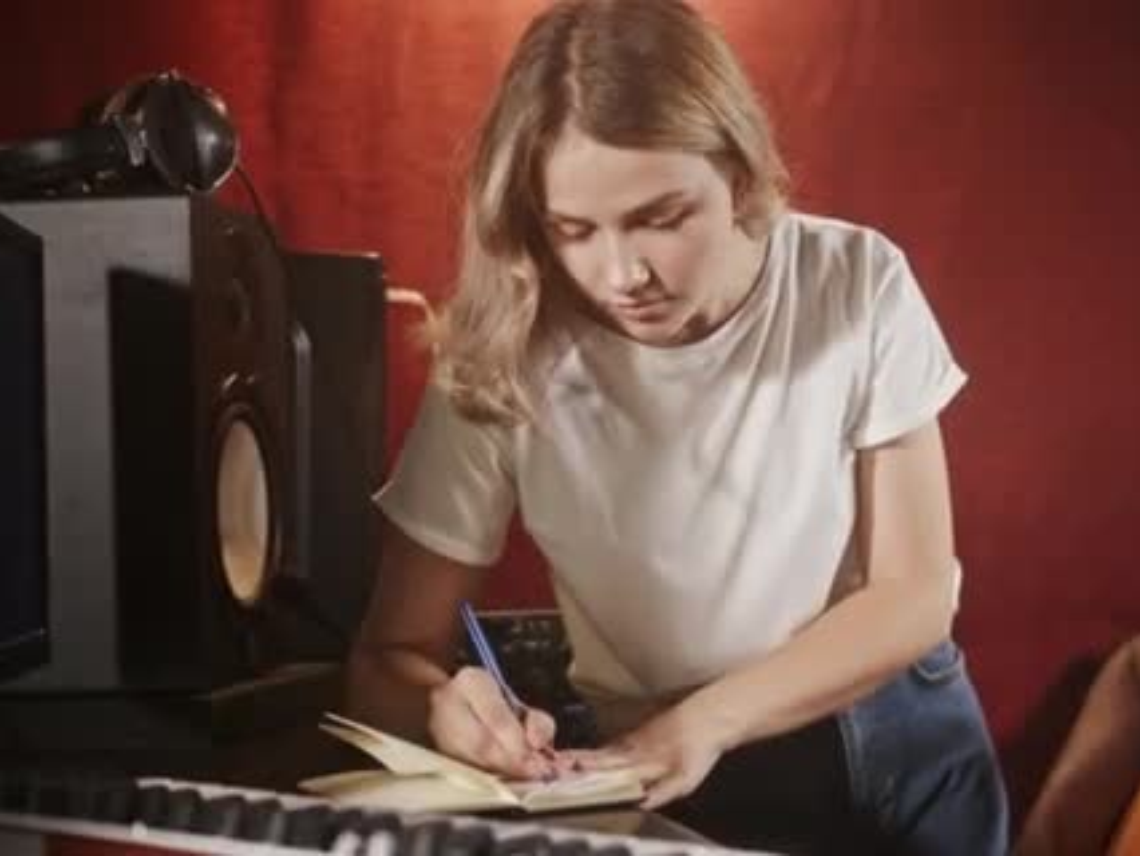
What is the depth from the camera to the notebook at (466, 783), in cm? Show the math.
Edges: (318, 727), (642, 788)
Real size across the view ≈ 23.8 cm
Size in pixels = sqrt((642 - 318)^2 + (788 - 727)^2) = 330 px
Focal length ≈ 1650 px
Distance from the camera = focal length * real size / size in pixels = 1650 * 23.8 / 330 = 119.0 cm
